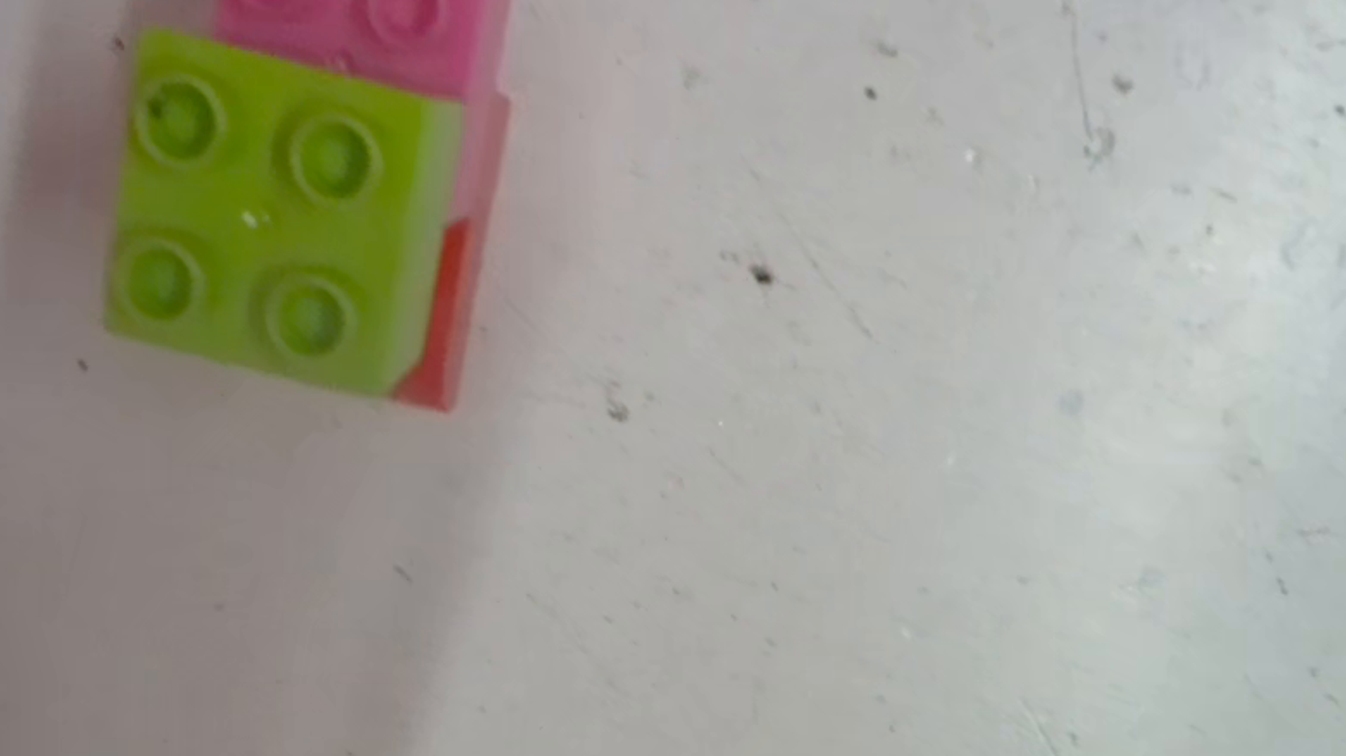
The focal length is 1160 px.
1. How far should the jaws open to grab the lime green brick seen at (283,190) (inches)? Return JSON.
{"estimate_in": 1.3}
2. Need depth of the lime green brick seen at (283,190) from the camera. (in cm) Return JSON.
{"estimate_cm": 12.4}
